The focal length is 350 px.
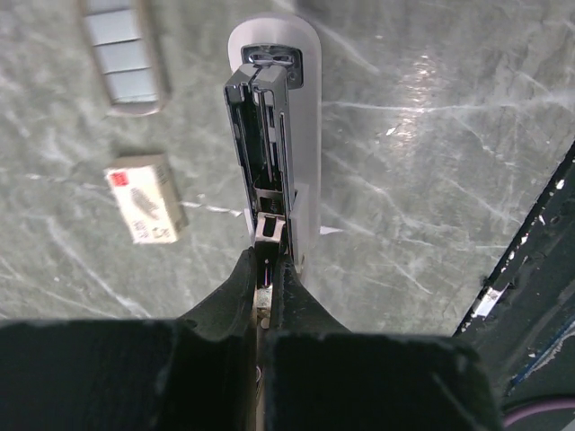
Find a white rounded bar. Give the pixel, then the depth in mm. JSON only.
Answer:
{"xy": [305, 136], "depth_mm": 129}

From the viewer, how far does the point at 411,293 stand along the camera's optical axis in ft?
0.81

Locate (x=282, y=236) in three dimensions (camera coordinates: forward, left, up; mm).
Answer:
(138, 1, -7)

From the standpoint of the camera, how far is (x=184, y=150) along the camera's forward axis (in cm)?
20.7

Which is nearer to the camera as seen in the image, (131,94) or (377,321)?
(131,94)

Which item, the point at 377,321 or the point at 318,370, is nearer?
the point at 318,370

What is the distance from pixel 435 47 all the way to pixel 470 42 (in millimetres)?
15

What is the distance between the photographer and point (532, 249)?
0.21 metres

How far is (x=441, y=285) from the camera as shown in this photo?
0.24 m

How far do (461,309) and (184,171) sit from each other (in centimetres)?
21.2

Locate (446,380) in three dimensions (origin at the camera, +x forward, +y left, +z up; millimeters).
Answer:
(31, -14, -14)

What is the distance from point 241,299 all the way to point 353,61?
0.13 m

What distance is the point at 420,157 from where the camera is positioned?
19.0 cm

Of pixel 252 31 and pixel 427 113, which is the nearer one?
pixel 252 31

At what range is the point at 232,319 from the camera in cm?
7.9

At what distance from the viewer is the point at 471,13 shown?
151mm

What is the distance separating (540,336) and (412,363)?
0.939 ft

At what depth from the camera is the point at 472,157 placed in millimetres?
186
